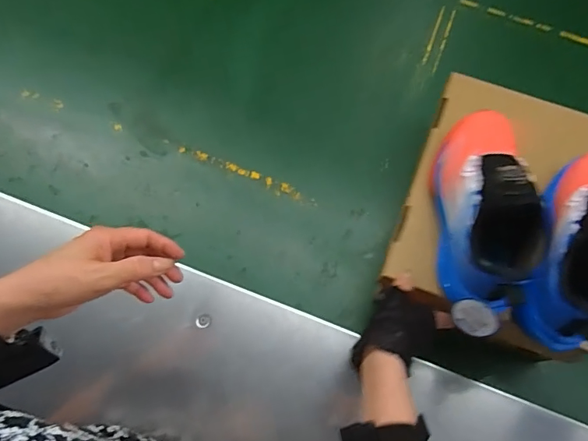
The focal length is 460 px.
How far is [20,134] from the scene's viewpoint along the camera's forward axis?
71.5cm

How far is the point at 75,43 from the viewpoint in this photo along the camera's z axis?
802mm

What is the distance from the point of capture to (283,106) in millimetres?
805

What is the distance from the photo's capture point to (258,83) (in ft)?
2.65

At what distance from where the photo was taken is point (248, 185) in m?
0.68

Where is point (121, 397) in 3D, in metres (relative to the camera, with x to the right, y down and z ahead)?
(-0.205, 0.213, 0.536)

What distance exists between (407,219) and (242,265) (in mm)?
241

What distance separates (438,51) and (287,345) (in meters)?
0.54

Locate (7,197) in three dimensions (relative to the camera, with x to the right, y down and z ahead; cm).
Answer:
(-39.3, -2.9, 64.7)

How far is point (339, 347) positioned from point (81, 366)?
309mm

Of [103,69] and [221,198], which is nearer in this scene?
[221,198]

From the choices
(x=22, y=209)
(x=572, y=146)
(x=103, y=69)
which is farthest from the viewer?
(x=103, y=69)

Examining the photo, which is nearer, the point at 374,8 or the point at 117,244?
the point at 117,244

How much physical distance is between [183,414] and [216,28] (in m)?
0.61

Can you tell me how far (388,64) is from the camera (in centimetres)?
82.1

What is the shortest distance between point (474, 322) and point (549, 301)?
73 mm

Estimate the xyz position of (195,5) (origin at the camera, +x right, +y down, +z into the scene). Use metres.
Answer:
(-0.165, -0.359, 0.814)

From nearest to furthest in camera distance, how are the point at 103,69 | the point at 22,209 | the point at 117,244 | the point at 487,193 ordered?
the point at 117,244, the point at 487,193, the point at 22,209, the point at 103,69

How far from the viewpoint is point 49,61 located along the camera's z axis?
77.7cm

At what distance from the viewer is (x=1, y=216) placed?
25.11 inches

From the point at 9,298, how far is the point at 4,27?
0.67 m

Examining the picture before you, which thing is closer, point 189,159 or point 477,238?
point 477,238

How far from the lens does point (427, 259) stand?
20.02 inches
